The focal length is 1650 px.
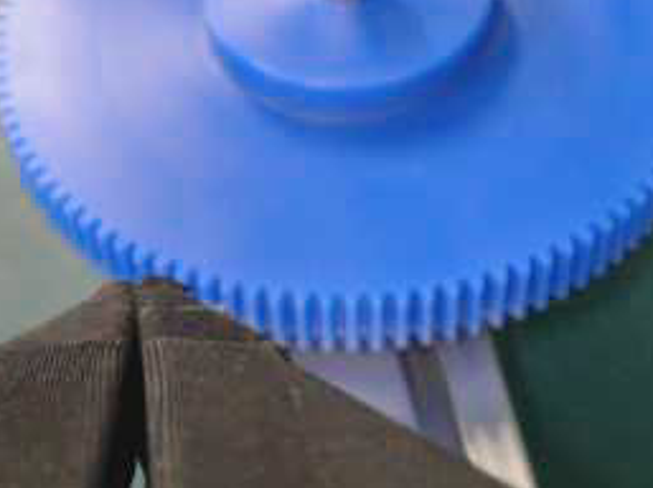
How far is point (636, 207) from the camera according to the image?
325 mm

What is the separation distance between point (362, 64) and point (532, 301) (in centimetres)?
5.8

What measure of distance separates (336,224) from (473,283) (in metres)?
0.029

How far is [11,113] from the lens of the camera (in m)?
0.340

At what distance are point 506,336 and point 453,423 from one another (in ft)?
0.127

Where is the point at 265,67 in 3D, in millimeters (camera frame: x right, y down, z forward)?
(-12, -36, 334)

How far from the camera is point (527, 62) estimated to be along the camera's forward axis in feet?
1.140

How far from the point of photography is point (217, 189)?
32.8 cm

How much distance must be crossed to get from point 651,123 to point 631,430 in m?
0.064

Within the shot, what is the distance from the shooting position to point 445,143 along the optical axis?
33.4cm

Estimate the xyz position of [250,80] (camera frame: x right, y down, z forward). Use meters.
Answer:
(-0.016, -0.033, 0.337)

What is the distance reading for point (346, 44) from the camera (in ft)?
1.109

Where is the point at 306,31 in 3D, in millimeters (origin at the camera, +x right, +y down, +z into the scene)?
(-4, -43, 340)

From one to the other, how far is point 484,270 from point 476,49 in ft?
0.177

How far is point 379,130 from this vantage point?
0.337 meters

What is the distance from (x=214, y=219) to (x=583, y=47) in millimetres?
87

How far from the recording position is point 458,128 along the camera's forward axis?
1.104 ft

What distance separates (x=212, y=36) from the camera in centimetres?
34.3
